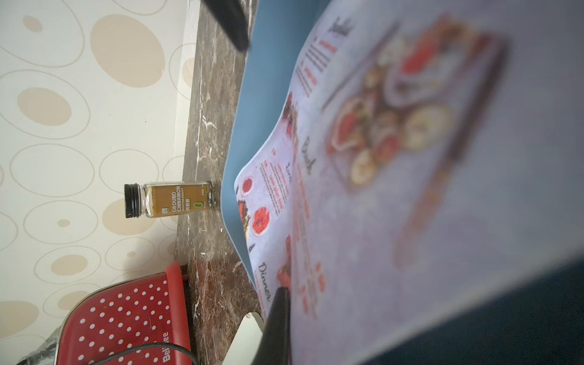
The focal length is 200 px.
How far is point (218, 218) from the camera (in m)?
0.30
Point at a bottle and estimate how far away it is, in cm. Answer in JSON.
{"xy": [155, 199], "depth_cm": 27.0}
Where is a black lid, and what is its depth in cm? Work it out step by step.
Pixel: (130, 188)
Endpoints: (131, 184), (133, 217)
Size in the image = √((133 − 131)² + (217 − 184)²) = 33 px
Actual size ≈ 4.0 cm
Depth = focal length × actual size ÷ size in the image = 200 × 4.0 ÷ 33 = 24.2 cm
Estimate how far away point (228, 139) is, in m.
0.27
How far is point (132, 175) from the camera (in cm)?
45.6
